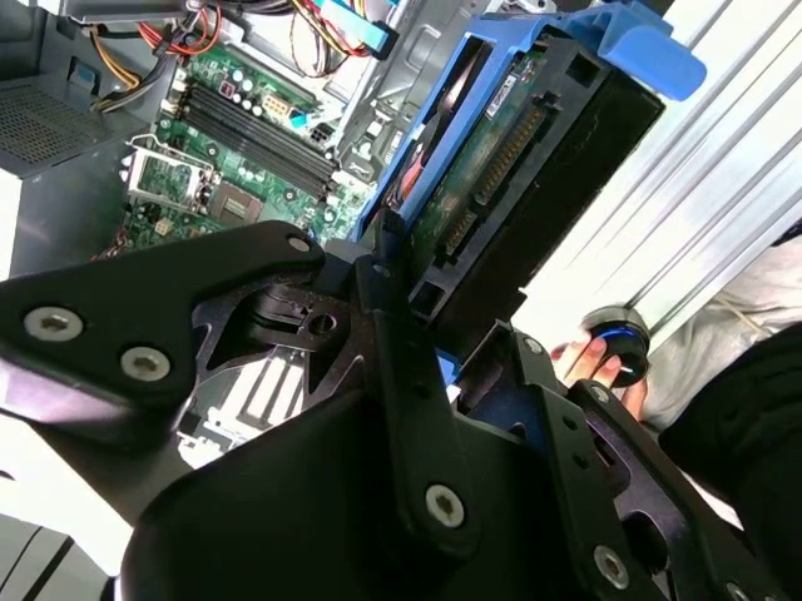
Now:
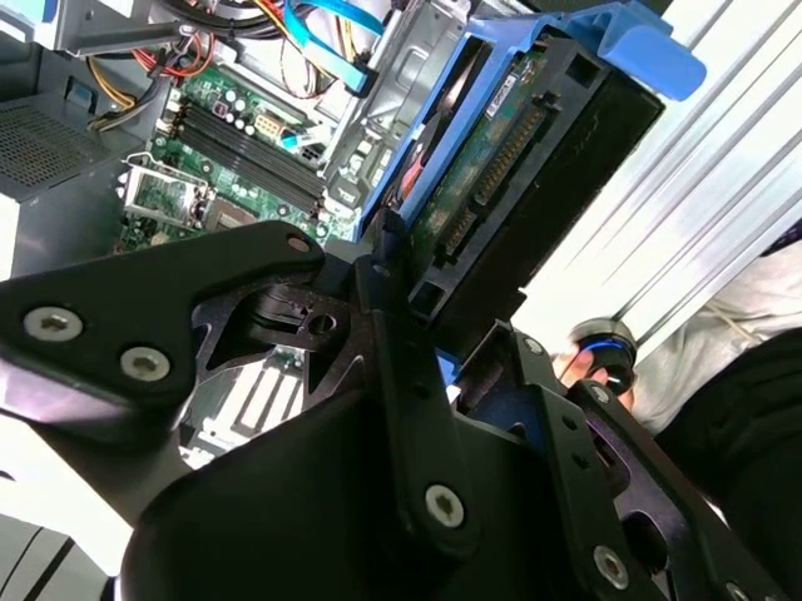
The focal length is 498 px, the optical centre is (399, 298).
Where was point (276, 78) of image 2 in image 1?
[284, 56]
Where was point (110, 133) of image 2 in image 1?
[114, 114]
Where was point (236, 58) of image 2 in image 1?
[243, 37]
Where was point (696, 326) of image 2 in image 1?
[704, 319]
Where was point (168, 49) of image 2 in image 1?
[174, 26]
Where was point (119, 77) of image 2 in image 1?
[124, 56]
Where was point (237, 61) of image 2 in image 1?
[244, 41]
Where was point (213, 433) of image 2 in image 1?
[218, 423]
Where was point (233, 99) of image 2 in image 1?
[240, 79]
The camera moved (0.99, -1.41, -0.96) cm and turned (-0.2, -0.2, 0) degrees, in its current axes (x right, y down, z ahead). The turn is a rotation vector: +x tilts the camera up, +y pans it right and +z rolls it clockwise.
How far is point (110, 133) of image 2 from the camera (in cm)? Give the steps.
Same point in image 1: (114, 114)
Lens distortion: small
With the camera's turn undone = (114, 114) rotated by (0.2, 0.2, 0) degrees = (116, 112)
Parallax in y = 112 - 133 = -21 px
Pixels from centre = 112 - 298 = -186 px
Depth = (focal length * move down - pixels from centre * move ahead) / parallax = (498 * (-1.41) - (-186) * (-0.96)) / (-21) = (-702.18 - 178.56) / (-21) = -880.74 / (-21) = 41.9 cm
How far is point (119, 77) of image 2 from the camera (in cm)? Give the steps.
Same point in image 1: (124, 56)
Lens distortion: small
With the camera's turn undone = (124, 56) rotated by (0.2, 0.2, 0) degrees = (126, 54)
Parallax in y = 54 - 77 = -23 px
Pixels from centre = 54 - 298 = -244 px
Depth = (focal length * move down - pixels from centre * move ahead) / parallax = (498 * (-1.41) - (-244) * (-0.96)) / (-23) = (-702.18 - 234.24) / (-23) = -936.42 / (-23) = 40.7 cm
